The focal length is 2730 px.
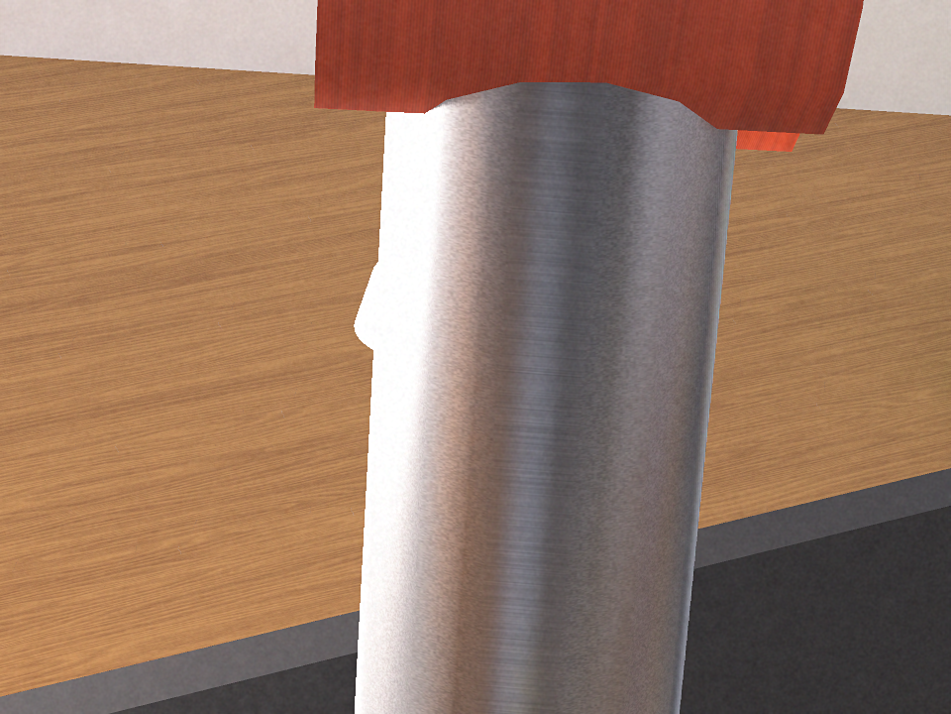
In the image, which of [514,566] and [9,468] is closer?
[514,566]

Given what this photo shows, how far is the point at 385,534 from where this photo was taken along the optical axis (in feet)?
2.210

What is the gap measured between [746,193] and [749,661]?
225.6 cm

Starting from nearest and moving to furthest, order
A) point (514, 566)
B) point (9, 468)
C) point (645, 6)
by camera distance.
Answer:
point (645, 6)
point (514, 566)
point (9, 468)

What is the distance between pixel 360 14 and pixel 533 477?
121 mm

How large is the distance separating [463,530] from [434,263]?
0.216ft

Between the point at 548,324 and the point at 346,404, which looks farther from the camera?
the point at 346,404

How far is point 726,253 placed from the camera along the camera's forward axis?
3094 millimetres

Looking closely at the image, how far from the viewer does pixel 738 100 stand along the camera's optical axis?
61.8cm

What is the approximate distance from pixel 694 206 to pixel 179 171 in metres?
2.567

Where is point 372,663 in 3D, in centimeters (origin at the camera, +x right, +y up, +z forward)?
(-2.6, -7.7, 68.8)

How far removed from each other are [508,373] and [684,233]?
2.06 inches

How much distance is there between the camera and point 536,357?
0.634 meters

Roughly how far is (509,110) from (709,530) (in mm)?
381

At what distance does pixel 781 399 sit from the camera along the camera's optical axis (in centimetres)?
284.9

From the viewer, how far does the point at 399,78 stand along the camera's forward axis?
2.007 ft

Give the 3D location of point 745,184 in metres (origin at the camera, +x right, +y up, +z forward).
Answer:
(0.320, 0.204, 3.231)

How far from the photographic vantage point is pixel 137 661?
2422 mm

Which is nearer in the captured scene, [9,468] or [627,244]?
[627,244]

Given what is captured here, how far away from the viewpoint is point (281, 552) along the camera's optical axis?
8.432ft

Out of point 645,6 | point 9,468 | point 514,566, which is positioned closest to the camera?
point 645,6

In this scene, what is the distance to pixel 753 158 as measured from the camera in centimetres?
328.8

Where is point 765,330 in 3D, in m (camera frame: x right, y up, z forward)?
(0.315, 0.029, 2.960)
